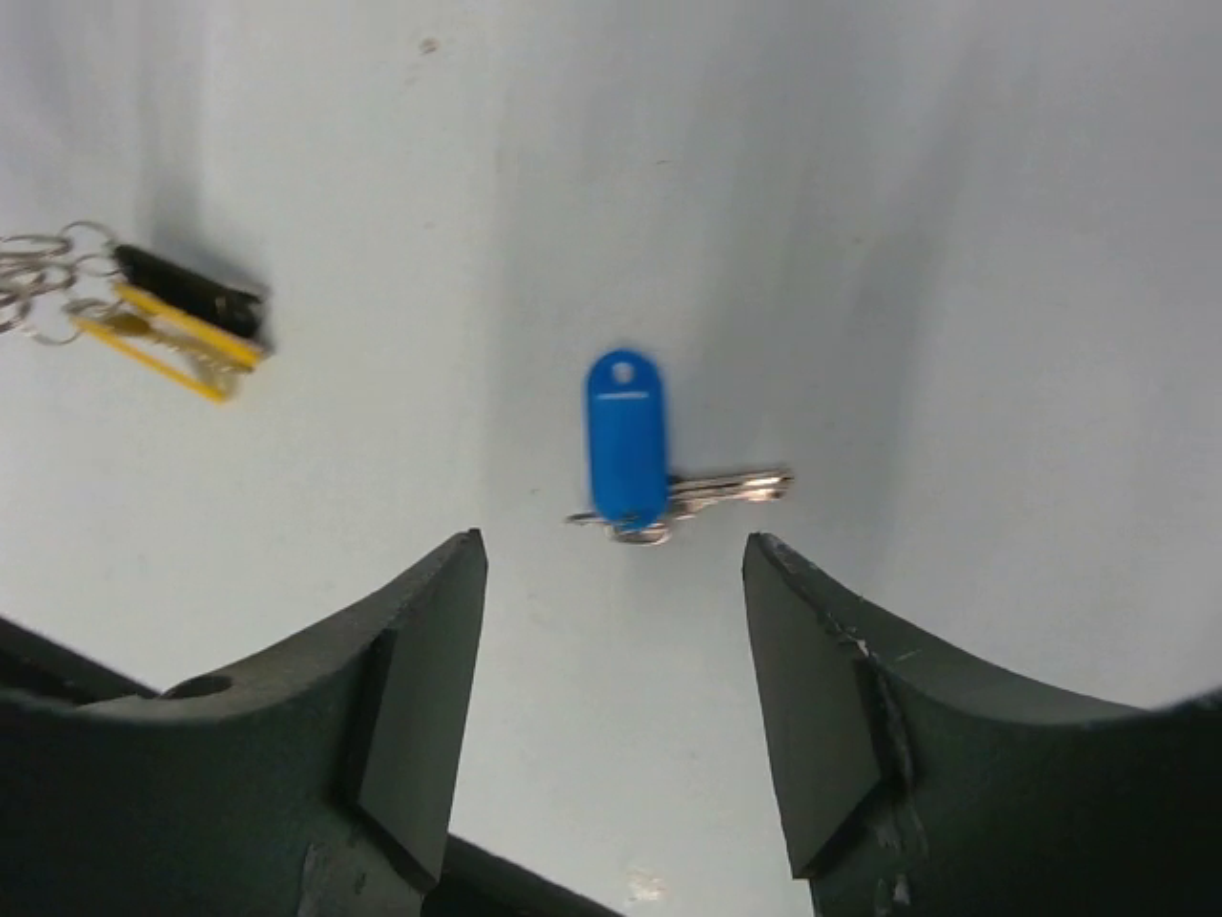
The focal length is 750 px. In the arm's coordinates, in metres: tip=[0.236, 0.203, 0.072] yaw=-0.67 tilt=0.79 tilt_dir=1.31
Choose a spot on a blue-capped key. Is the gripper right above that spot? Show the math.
Blue-capped key: pixel (625, 402)
Spot straight below the gripper: (698, 488)
Error right in the image ≈ -0.019 m
Error up in the image ≈ 0.024 m
Image right, in the arm's axes = (cos(yaw), sin(yaw)) = (cos(-0.67), sin(-0.67)) = (0.784, -0.621)
Image up, in the arm's axes = (-sin(yaw), cos(yaw)) = (0.621, 0.784)
Move = error right × image right + error up × image up = -0.019 × (0.784, -0.621) + 0.024 × (0.621, 0.784) = (0.000, 0.031) m
New position = tip + move = (0.236, 0.203) + (0.000, 0.031) = (0.236, 0.234) m
Distance to move = √(0.000² + 0.031²) = 0.031 m
Lined up (within 0.02 m)? 0.031 ≥ 0.02, so no
